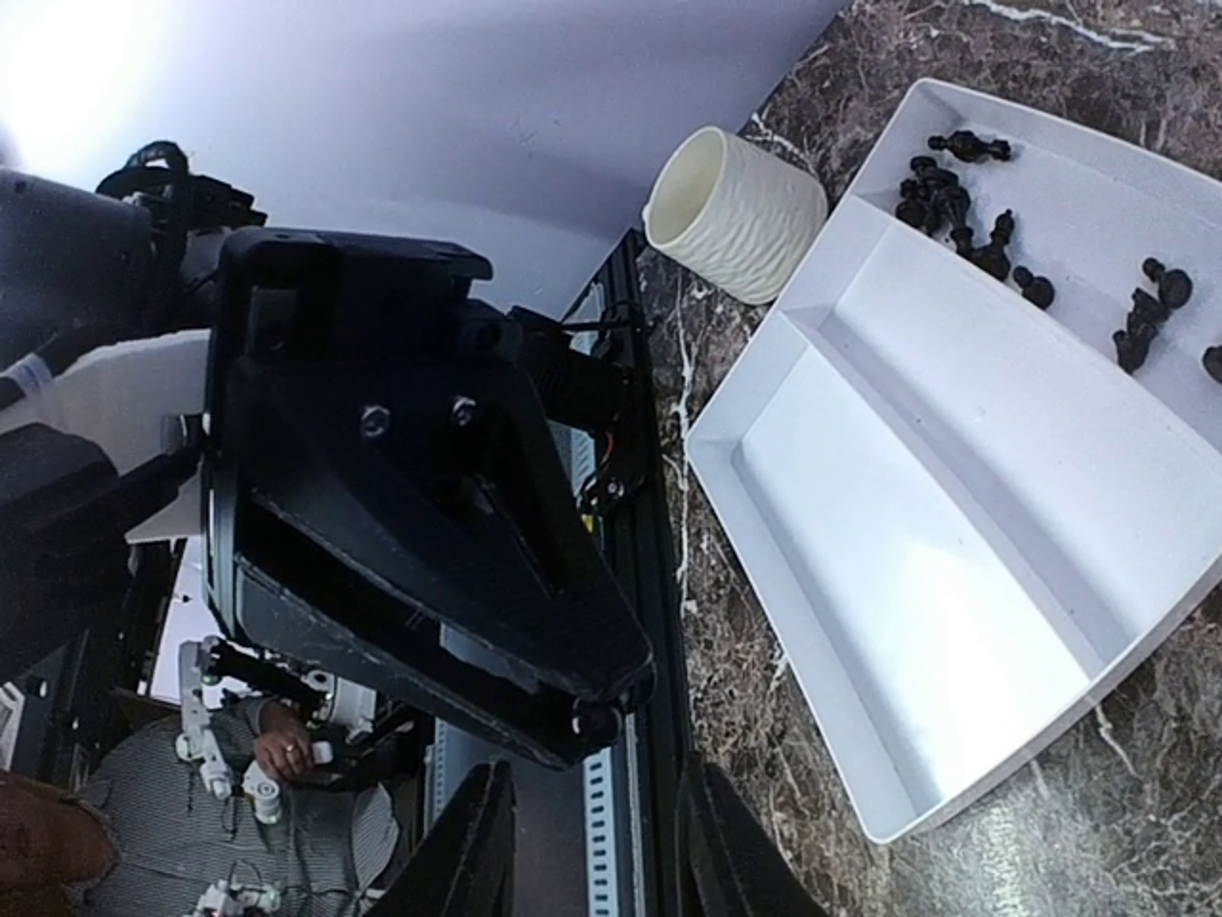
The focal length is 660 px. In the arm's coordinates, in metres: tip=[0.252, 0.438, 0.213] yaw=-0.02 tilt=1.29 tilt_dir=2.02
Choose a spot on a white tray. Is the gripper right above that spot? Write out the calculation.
White tray: pixel (969, 514)
Spot straight below the gripper: (1058, 760)
Gap right in the image ≈ -0.012 m
Gap up in the image ≈ 0.111 m
Image right, in the arm's axes = (cos(yaw), sin(yaw)) = (cos(-0.02), sin(-0.02)) = (1.000, -0.020)
Image up, in the arm's axes = (-sin(yaw), cos(yaw)) = (0.020, 1.000)
Move = gap right * image right + gap up * image up = -0.012 * (1.000, -0.020) + 0.111 * (0.020, 1.000) = (-0.010, 0.111) m
New position = tip + move = (0.252, 0.438) + (-0.010, 0.111) = (0.242, 0.549) m
Length of the move = sqrt((-0.010)^2 + 0.111^2) = 0.111 m
Lined up (within 0.02 m)? 0.111 >= 0.02, so no
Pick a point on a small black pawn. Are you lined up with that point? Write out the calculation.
Small black pawn: pixel (1037, 287)
Spot straight below the gripper: (1058, 760)
Gap right in the image ≈ 0.062 m, ignoring height (the point only appears left of the landing spot because of the viewpoint)
Gap up in the image ≈ 0.182 m
Image right, in the arm's axes = (cos(yaw), sin(yaw)) = (cos(-0.02), sin(-0.02)) = (1.000, -0.020)
Image up, in the arm's axes = (-sin(yaw), cos(yaw)) = (0.020, 1.000)
Move = gap right * image right + gap up * image up = 0.062 * (1.000, -0.020) + 0.182 * (0.020, 1.000) = (0.066, 0.181) m
New position = tip + move = (0.252, 0.438) + (0.066, 0.181) = (0.318, 0.619) m
Length of the move = sqrt(0.066^2 + 0.181^2) = 0.193 m
Lined up (within 0.02 m)? 0.193 >= 0.02, so no
